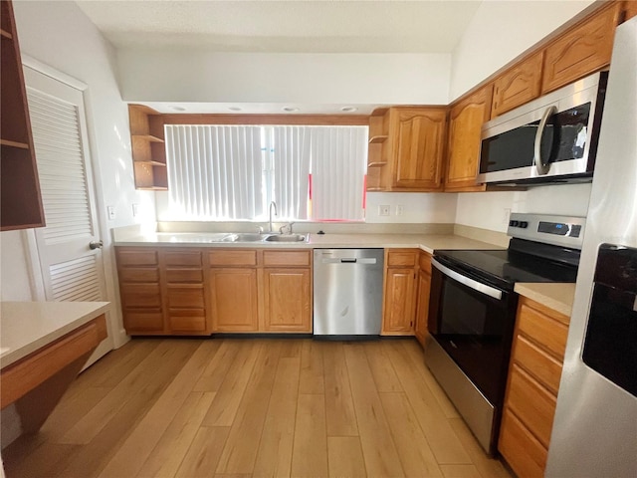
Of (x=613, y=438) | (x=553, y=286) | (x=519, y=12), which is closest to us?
(x=613, y=438)

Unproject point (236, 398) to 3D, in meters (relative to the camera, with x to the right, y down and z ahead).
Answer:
(-0.56, 1.10, 1.81)

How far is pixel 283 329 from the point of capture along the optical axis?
252cm

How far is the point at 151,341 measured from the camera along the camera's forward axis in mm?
2523

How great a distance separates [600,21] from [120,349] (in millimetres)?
3776

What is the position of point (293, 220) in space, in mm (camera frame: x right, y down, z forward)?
(-288, -209, 2996)

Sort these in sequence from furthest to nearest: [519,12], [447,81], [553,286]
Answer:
[447,81]
[519,12]
[553,286]

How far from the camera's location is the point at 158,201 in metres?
2.99

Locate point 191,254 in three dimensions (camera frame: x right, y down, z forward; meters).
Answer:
(-1.16, 0.14, 2.41)

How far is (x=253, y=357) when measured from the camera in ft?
7.48

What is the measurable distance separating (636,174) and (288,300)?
223cm

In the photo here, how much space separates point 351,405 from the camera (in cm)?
176

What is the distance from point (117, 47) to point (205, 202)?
154cm

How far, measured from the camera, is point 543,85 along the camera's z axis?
4.75 feet

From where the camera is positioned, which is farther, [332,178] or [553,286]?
[332,178]

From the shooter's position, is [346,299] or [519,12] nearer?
[519,12]

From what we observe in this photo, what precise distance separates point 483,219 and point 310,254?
5.27 ft

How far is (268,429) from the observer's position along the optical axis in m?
1.58

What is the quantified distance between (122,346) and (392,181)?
9.64ft

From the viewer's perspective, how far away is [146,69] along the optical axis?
7.91 feet

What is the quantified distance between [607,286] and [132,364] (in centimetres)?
287

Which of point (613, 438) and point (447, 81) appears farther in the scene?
point (447, 81)

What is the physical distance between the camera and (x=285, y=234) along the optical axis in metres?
2.87
